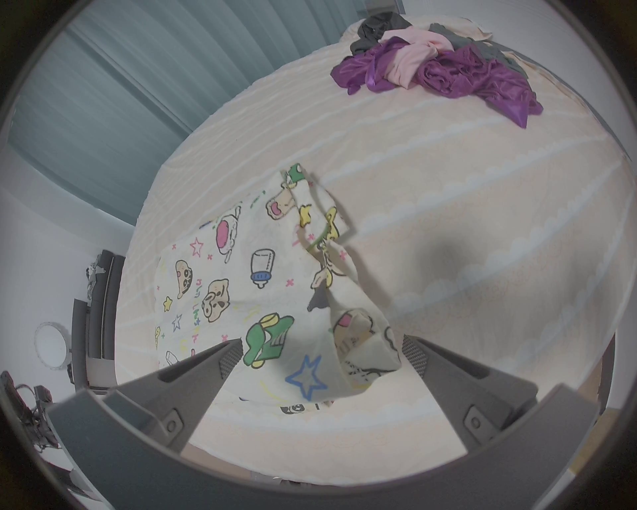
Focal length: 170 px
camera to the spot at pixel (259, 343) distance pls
0.112 m.
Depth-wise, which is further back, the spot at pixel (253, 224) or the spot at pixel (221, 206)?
The spot at pixel (221, 206).
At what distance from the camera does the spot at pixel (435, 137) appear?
0.154 m.
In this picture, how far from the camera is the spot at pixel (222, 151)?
0.370 m.
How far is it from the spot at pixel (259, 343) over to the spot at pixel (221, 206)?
0.241 m.
